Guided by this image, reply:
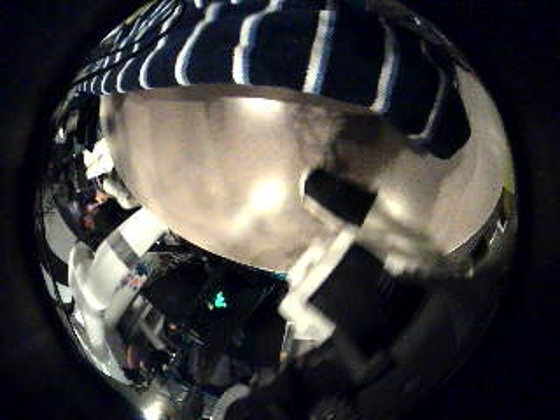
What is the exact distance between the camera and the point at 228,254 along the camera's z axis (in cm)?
15.6

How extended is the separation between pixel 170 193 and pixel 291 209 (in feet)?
0.446

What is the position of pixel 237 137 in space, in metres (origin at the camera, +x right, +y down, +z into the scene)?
(-0.023, -0.042, 0.073)

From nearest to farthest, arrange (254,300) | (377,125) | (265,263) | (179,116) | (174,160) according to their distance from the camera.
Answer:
(377,125), (179,116), (174,160), (265,263), (254,300)

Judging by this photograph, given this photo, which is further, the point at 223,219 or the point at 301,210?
the point at 223,219

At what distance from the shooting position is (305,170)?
0.242 feet

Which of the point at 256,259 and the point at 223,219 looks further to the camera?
the point at 256,259

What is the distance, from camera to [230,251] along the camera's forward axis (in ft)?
0.490

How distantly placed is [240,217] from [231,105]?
0.274 ft

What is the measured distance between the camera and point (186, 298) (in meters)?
0.248

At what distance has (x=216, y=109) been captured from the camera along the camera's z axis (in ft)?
0.216

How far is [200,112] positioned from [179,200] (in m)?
0.098

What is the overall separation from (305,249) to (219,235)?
0.091 metres

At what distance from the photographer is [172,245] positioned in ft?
1.087

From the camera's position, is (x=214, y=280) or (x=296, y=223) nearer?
(x=296, y=223)

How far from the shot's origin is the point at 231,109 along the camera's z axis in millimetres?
64

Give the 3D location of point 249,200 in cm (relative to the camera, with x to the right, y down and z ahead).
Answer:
(-1.9, -0.5, 9.7)

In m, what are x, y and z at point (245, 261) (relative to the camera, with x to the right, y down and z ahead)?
(-0.036, 0.067, 0.153)

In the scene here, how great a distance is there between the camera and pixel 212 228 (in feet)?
0.438

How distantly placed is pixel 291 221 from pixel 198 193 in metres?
0.086

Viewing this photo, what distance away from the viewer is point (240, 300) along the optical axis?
28.0 cm

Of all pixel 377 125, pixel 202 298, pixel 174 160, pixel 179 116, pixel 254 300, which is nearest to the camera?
pixel 377 125

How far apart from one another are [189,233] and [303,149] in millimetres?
176
